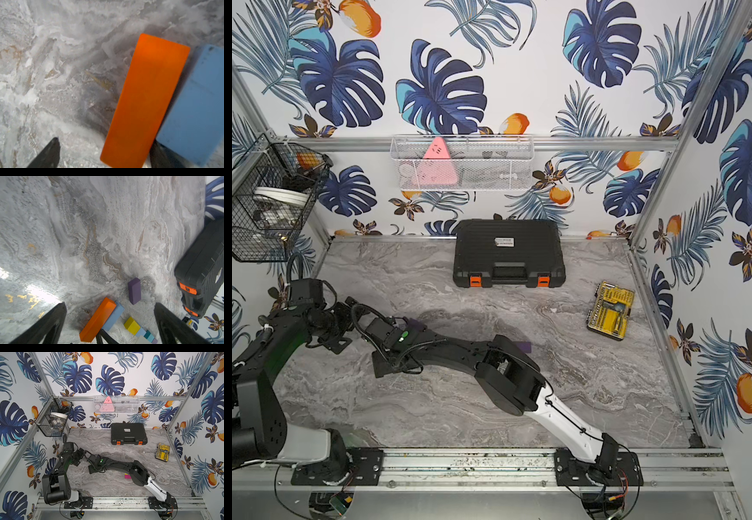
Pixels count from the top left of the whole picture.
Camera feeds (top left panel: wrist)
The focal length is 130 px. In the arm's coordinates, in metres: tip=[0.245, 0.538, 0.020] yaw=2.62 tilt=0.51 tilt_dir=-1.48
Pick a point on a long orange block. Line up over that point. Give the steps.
Long orange block: pixel (145, 102)
Going straight down, the gripper lands at: (108, 145)
Offset right in the picture ≈ 0.025 m
Offset up in the picture ≈ 0.034 m
Picture right, in the arm's axes = (cos(yaw), sin(yaw)) = (cos(2.62), sin(2.62)) = (-0.867, 0.498)
Picture up, in the arm's axes = (-sin(yaw), cos(yaw)) = (-0.498, -0.867)
Move = offset right × picture right + offset up × picture up = 0.025 × (-0.867, 0.498) + 0.034 × (-0.498, -0.867) = (-0.039, -0.017) m
New position = tip + move = (0.245, 0.538) + (-0.039, -0.017) = (0.206, 0.521) m
Length of the move = √((-0.039)² + (-0.017)²) = 0.043 m
Already lined up (within 0.02 m)? 0.043 ≥ 0.02, so no
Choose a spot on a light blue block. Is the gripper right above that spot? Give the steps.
Light blue block: pixel (213, 102)
Going straight down, the gripper lands at: (108, 145)
Offset right in the picture ≈ 0.059 m
Offset up in the picture ≈ 0.037 m
Picture right, in the arm's axes = (cos(yaw), sin(yaw)) = (cos(2.62), sin(2.62)) = (-0.867, 0.498)
Picture up, in the arm's axes = (-sin(yaw), cos(yaw)) = (-0.498, -0.867)
Move = offset right × picture right + offset up × picture up = 0.059 × (-0.867, 0.498) + 0.037 × (-0.498, -0.867) = (-0.070, -0.003) m
New position = tip + move = (0.245, 0.538) + (-0.070, -0.003) = (0.175, 0.535) m
Length of the move = √((-0.070)² + (-0.003)²) = 0.070 m
Lined up (within 0.02 m)? 0.070 ≥ 0.02, so no
